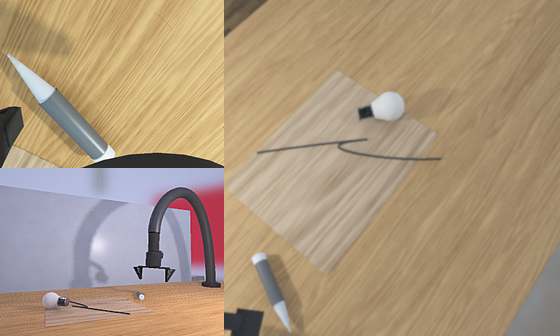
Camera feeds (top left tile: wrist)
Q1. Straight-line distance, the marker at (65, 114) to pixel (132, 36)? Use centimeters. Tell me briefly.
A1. The real-world distance between the marker at (65, 114) and pixel (132, 36) is approximately 7.7 centimeters.

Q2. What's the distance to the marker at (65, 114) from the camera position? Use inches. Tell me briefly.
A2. The distance from the camera to the marker at (65, 114) is 6.3 inches.

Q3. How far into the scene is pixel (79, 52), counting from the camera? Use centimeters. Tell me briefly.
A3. Pixel (79, 52) lies at roughly 15.8 centimeters from the camera.

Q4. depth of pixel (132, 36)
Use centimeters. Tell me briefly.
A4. Looking through the camera, pixel (132, 36) is about 15.3 centimeters away.

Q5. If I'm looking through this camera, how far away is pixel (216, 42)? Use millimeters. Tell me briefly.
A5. The camera sees pixel (216, 42) at a depth of 155 millimeters.

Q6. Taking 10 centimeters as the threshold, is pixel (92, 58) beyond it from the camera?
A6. Yes

